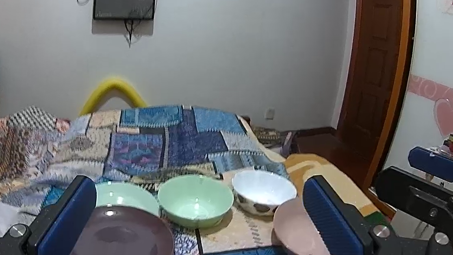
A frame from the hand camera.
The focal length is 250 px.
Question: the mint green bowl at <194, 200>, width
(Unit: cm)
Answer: 14.1 cm.

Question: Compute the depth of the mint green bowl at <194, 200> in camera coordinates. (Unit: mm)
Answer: 505 mm.

